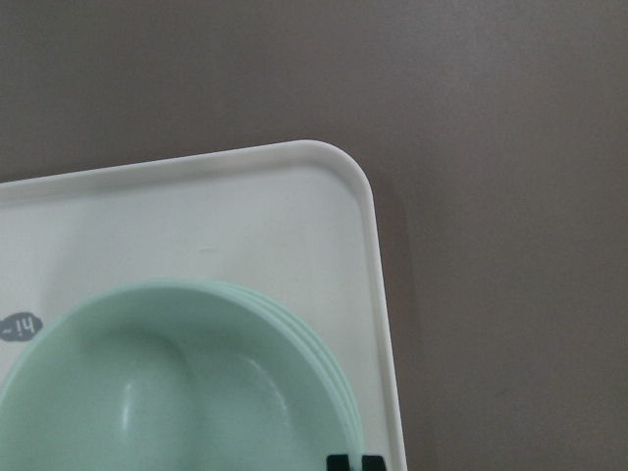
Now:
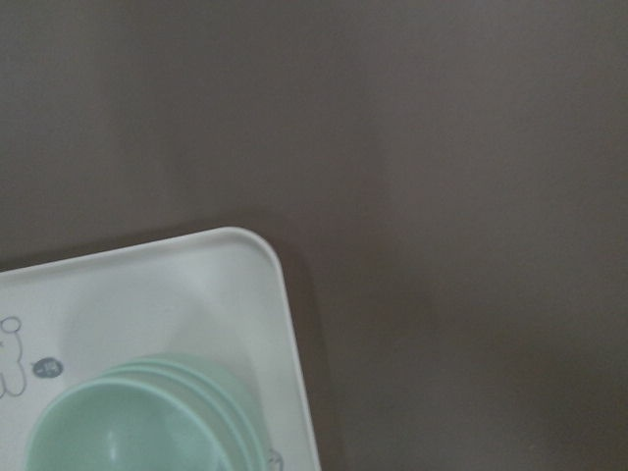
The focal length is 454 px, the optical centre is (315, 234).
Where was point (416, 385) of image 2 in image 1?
[533, 363]
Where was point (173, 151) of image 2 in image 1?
[238, 54]
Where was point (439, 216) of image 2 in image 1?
[568, 148]
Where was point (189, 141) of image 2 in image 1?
[261, 44]
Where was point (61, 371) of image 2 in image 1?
[36, 334]
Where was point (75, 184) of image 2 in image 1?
[101, 88]
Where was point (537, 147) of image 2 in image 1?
out of view
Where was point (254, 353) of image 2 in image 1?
[318, 314]
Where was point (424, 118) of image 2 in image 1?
[553, 34]
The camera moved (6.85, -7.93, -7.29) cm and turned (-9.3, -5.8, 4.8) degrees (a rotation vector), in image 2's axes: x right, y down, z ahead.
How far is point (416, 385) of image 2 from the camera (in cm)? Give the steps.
In image 1: (533, 363)
Lens distortion: small
Corrected for the turn = (533, 363) rotated by (9.3, 5.8, -4.8) degrees = (592, 270)
Disparity in x = 592 - 416 = 176 px
Pixels from centre = 592 - 315 = 277 px
Depth = (focal length * move right - pixels from centre * move ahead) / disparity = (454 * 6.85 - 277 * (-7.29)) / 176 = (3109.9 - (-2019.33)) / 176 = 5129.23 / 176 = 29.1 cm
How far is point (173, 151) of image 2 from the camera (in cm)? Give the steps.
In image 1: (238, 54)
Lens distortion: small
Corrected for the turn = (238, 54) rotated by (9.3, 5.8, -4.8) degrees = (261, -29)
Disparity in y = -29 - 151 = -180 px
Pixels from centre = -29 - 234 = -263 px
Depth = (focal length * move down - pixels from centre * move ahead) / disparity = (454 * (-7.93) - (-263) * (-7.29)) / (-180) = (-3600.22 - 1917.27) / (-180) = -5517.49 / (-180) = 30.7 cm
